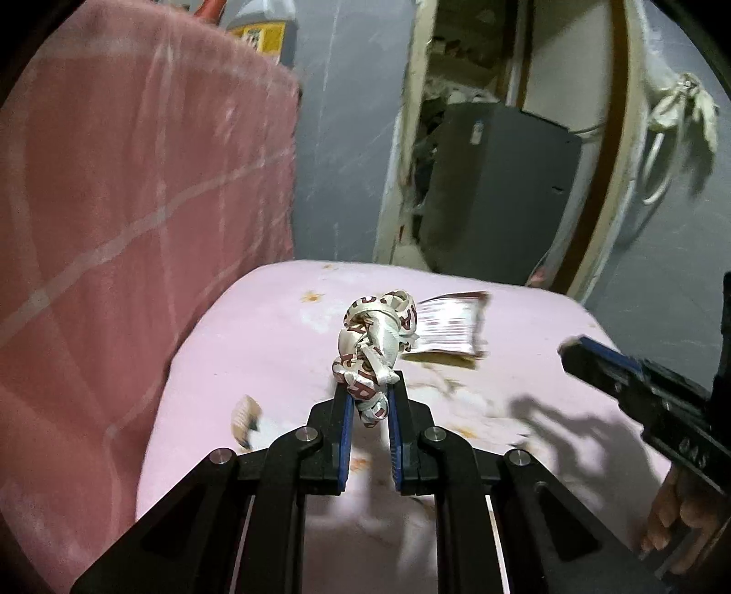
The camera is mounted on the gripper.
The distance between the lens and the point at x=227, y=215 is 25.1cm.
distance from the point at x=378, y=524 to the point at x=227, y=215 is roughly 28.8cm
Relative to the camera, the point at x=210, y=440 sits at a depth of 12.8cm.
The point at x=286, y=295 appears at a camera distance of 23.9cm.
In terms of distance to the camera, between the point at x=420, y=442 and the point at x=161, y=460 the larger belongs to the point at x=161, y=460.
